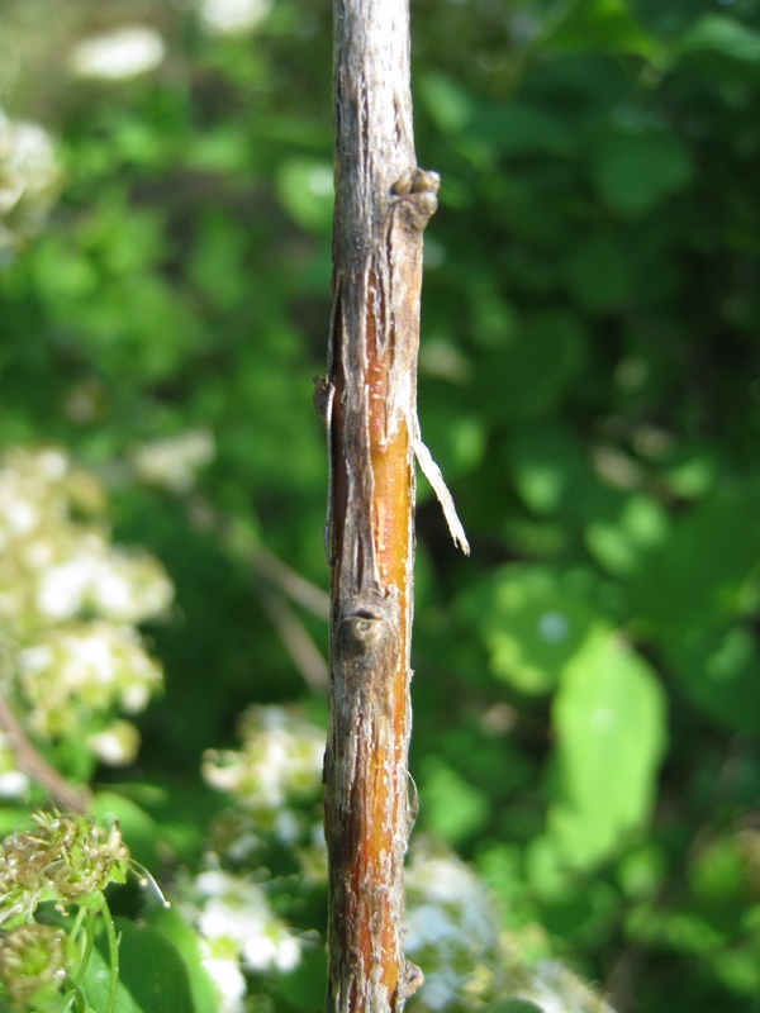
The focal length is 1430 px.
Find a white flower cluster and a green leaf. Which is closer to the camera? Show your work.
White flower cluster: pixel (269, 760), depth ≈ 18.6 cm
Green leaf: pixel (603, 748), depth ≈ 22.0 cm
Depths: 18.6 < 22.0
Closer to the camera: white flower cluster
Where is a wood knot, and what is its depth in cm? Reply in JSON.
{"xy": [417, 195], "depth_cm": 12.3}
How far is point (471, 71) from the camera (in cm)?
26.6
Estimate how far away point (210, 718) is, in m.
0.292
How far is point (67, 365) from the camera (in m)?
0.289
